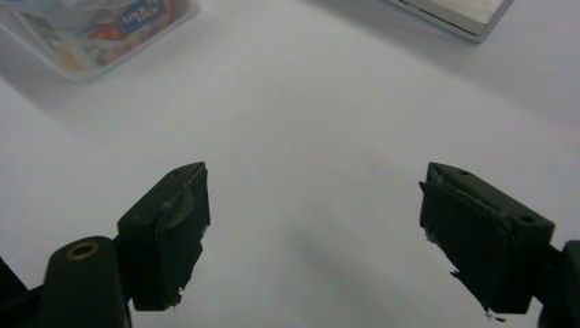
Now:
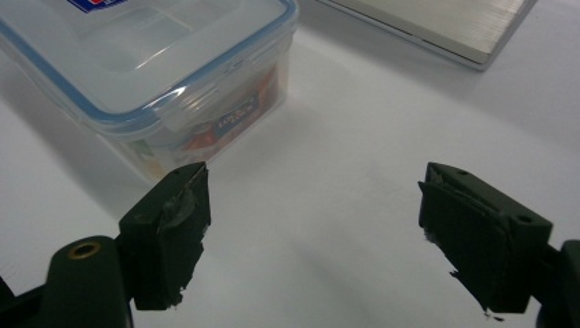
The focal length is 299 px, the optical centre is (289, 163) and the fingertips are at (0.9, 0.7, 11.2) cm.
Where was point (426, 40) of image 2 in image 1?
[423, 10]
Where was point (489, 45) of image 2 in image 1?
[486, 16]
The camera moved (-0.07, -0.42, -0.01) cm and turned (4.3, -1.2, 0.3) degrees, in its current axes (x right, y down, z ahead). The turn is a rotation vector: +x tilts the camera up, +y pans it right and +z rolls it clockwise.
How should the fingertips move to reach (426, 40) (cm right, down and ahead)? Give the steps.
Same point in image 1: (423, 10)
Lens distortion: small
With the camera's turn undone = (423, 10) rotated by (-4.3, 1.2, -0.3) degrees = (425, 35)
Parallax in y = 35 - 40 = -5 px, too small to triangulate
Depth: about 24.2 cm
Right of the camera: about 11.2 cm
Down from the camera: about -10.1 cm
From the fingertips = (right, down, depth) - fingertips = (11.2, -10.1, 24.2) - (0.9, 0.7, 11.2) = (10.3, -10.8, 13.0) cm
Between the fingers? no
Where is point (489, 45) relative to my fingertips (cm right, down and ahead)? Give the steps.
Same point in image 1: (486, 16)
Lens distortion: small
With the camera's turn undone = (486, 16) rotated by (-4.3, 1.2, -0.3) degrees = (488, 40)
Parallax in y = 40 - 45 = -5 px, too small to triangulate
Depth: about 22.7 cm
Right of the camera: about 15.4 cm
Down from the camera: about -9.1 cm
From the fingertips = (right, down, depth) - fingertips = (15.4, -9.1, 22.7) - (0.9, 0.7, 11.2) = (14.5, -9.8, 11.5) cm
Between the fingers? no
